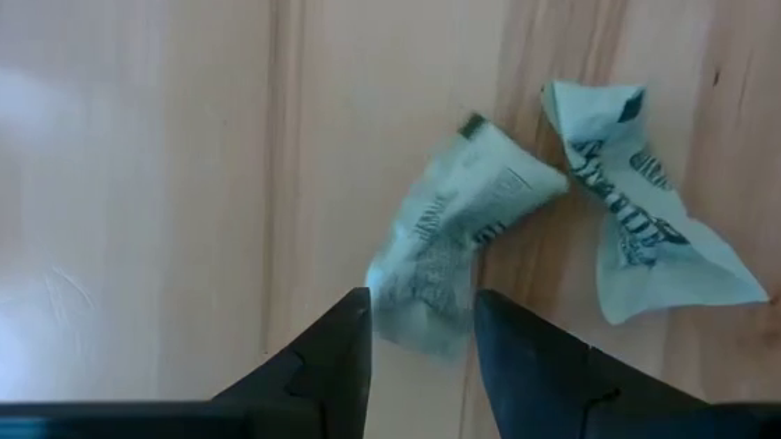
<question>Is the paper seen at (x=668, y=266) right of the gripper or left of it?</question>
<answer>right</answer>
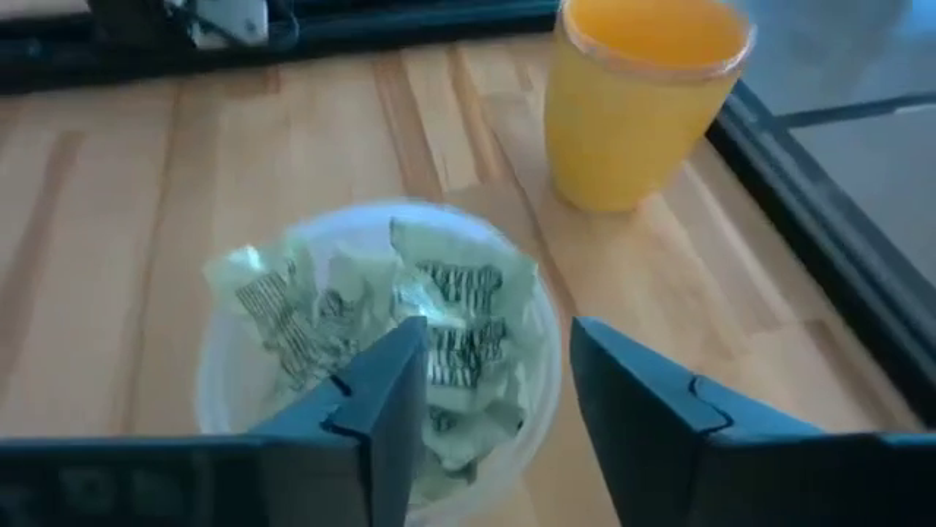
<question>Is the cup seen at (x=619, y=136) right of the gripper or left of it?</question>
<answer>right</answer>
